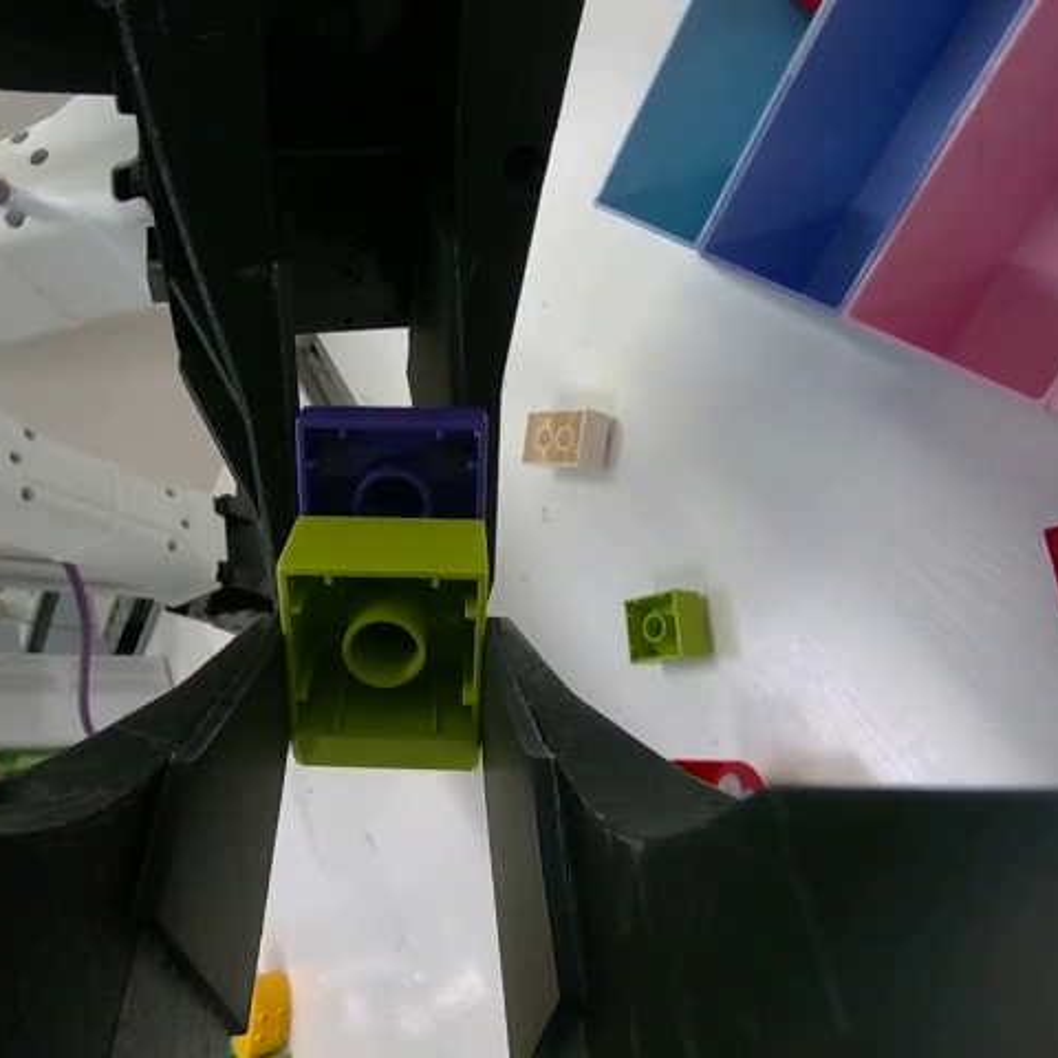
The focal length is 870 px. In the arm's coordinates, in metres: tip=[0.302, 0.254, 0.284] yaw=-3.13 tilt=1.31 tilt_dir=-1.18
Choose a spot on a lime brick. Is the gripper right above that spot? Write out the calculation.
Lime brick: pixel (384, 673)
Spot straight below the gripper: (386, 633)
Error right in the picture: about 0.010 m
Error up in the picture: about -0.007 m
Picture right, in the arm's axes = (cos(yaw), sin(yaw)) = (cos(-3.13), sin(-3.13)) = (-1.000, -0.012)
Picture up, in the arm's axes = (-sin(yaw), cos(yaw)) = (0.012, -1.000)
Move = error right * picture right + error up * picture up = 0.010 * (-1.000, -0.012) + (-0.007) * (0.012, -1.000) = (-0.010, 0.007) m
Goal = tip + move = (0.302, 0.254) + (-0.010, 0.007) = (0.292, 0.261) m
Length of the move = sqrt((-0.010)^2 + 0.007^2) = 0.012 m
Lined up (within 0.02 m)? 0.012 < 0.02, so yes
